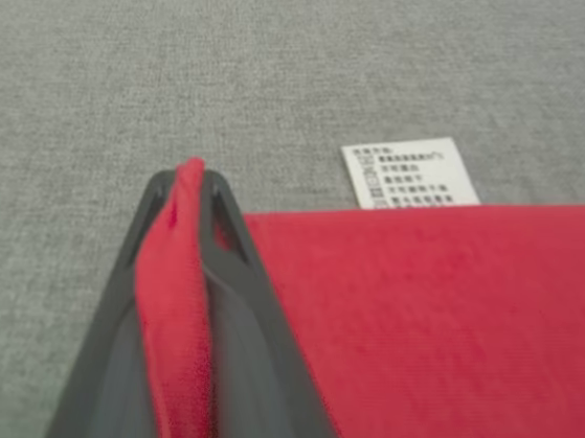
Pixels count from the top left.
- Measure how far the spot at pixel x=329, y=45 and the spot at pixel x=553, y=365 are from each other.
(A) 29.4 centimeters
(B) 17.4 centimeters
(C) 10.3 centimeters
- C
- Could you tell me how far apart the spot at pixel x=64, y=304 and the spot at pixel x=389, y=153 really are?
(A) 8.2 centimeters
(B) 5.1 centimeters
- A
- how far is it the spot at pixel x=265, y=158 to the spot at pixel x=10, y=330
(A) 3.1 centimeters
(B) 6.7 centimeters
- B
